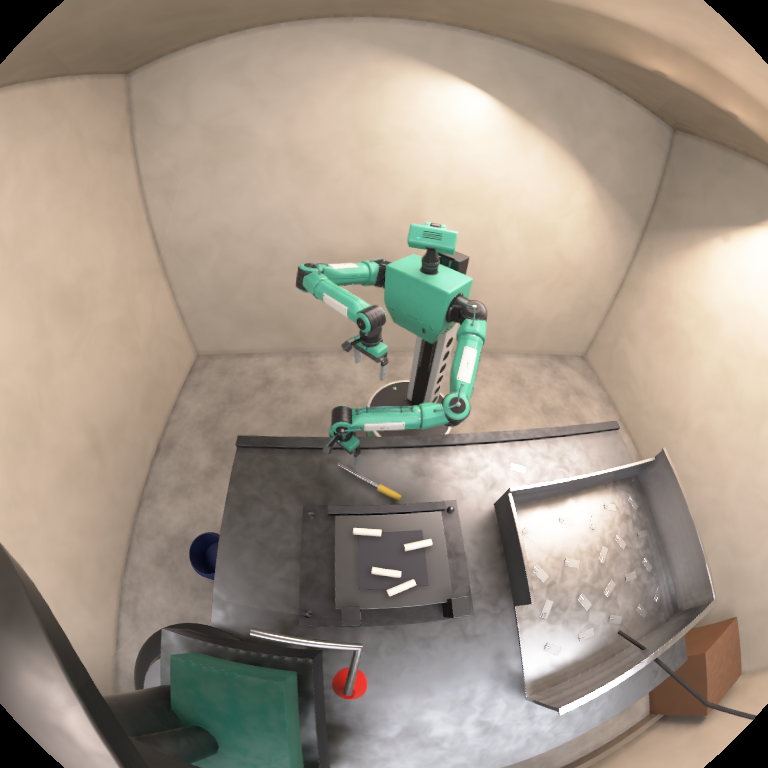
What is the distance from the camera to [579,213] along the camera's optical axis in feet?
5.757

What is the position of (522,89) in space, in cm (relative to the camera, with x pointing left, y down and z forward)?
(-88.5, -188.3, 110.9)

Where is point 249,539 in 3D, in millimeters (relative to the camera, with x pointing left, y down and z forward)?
(473, 547, 889)

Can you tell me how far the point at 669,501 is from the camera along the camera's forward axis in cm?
84.0

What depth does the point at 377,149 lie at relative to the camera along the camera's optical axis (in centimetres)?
148.6

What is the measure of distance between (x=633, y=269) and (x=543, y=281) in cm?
102.7

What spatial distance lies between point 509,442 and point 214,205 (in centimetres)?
233.9

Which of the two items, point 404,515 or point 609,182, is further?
point 609,182

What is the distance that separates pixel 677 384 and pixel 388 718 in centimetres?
281.7

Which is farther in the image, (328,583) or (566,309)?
(566,309)

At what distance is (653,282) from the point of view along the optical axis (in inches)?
70.44

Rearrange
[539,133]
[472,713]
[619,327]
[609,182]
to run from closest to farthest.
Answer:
[472,713] < [539,133] < [609,182] < [619,327]

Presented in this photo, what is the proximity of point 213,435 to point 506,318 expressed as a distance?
2.663m

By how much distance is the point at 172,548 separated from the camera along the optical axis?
4.623 ft

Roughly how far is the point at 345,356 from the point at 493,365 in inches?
54.47

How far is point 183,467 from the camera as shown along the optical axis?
1.818m

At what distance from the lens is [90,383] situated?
1198mm

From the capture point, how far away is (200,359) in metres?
2.582

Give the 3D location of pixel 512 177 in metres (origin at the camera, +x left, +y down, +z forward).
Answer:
(-0.889, -1.428, 1.608)

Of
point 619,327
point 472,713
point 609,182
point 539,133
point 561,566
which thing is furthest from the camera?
point 619,327

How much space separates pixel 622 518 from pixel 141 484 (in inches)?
115.29

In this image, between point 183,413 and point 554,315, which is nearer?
point 183,413

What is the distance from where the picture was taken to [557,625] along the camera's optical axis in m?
0.680
